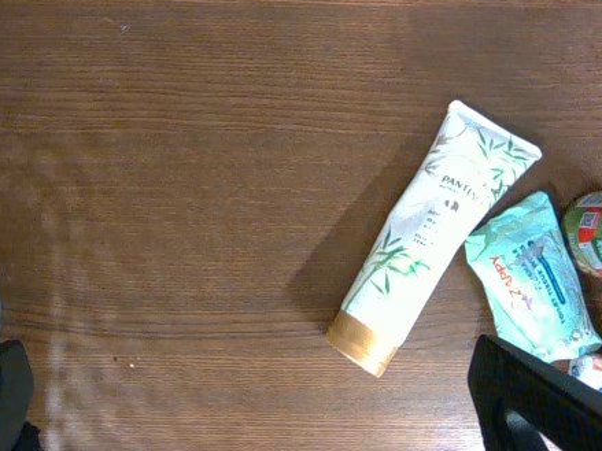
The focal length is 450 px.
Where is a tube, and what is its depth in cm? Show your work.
Pixel: (479, 158)
Endpoints: (337, 347), (498, 126)
Span in the image = √((498 − 337)² + (347 − 126)²) = 273 px
Actual span ≈ 21.0 cm
Depth = focal length × actual span / span in the image = 450 × 21.0 / 273 = 34.6 cm
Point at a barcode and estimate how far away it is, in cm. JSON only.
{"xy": [598, 199], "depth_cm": 33.1}
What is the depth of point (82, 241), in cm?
35.2
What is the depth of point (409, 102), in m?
0.36
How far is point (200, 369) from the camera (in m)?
0.35
